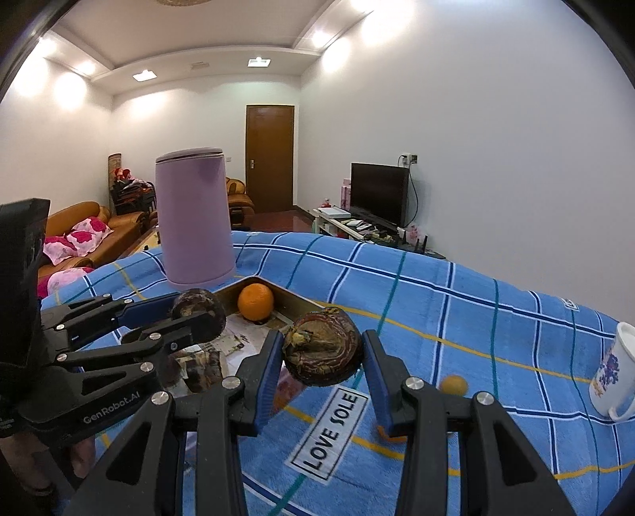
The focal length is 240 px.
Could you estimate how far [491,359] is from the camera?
0.231 m

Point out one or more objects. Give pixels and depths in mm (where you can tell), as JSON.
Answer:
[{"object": "tray", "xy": [296, 304], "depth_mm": 287}, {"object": "white flowered mug", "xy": [613, 373]}]

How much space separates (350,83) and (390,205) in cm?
166.2

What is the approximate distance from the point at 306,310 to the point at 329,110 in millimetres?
3234

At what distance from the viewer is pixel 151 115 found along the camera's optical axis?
2.788 m

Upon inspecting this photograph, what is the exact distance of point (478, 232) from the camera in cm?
120.5

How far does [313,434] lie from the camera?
16.8cm

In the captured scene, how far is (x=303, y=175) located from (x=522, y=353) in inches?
160.20

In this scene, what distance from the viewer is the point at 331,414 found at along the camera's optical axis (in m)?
0.188

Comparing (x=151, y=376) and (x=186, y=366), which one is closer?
(x=151, y=376)

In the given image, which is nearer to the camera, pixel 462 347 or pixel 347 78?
pixel 462 347

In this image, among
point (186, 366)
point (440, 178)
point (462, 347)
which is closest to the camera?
point (186, 366)

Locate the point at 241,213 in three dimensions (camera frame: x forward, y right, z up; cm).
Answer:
(323.0, -110.2, 83.5)

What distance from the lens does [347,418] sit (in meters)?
0.183

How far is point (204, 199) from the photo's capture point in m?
0.330

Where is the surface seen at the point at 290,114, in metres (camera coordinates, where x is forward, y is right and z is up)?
(3.719, -0.540, 2.885)

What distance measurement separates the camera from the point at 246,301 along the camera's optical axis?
0.288 metres

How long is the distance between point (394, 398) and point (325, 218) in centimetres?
229.9
